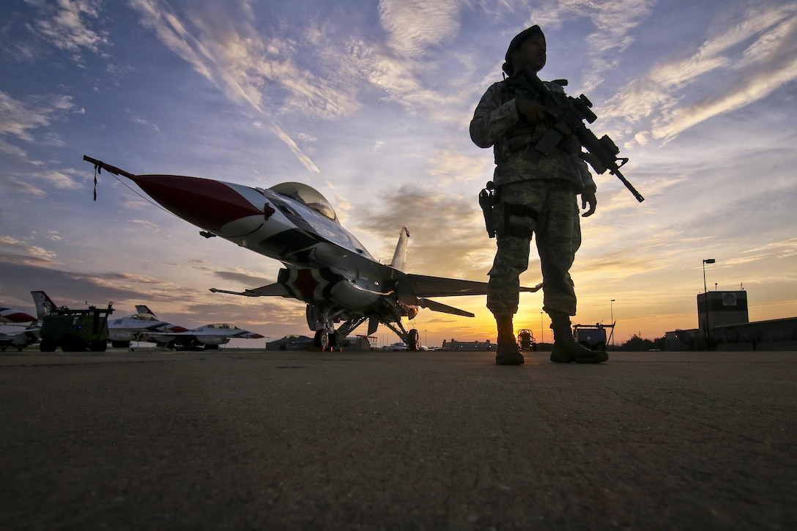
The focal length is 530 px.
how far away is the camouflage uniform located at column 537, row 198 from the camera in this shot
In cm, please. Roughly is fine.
Somewhere near 258 centimetres.
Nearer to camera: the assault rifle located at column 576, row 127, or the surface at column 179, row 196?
The assault rifle located at column 576, row 127.
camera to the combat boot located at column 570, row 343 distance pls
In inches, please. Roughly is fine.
It's about 101 inches away.
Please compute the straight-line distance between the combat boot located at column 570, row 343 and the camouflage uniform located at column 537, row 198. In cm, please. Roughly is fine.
About 72 centimetres.
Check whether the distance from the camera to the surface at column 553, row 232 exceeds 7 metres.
Nope.
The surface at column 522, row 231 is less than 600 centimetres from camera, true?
Yep.
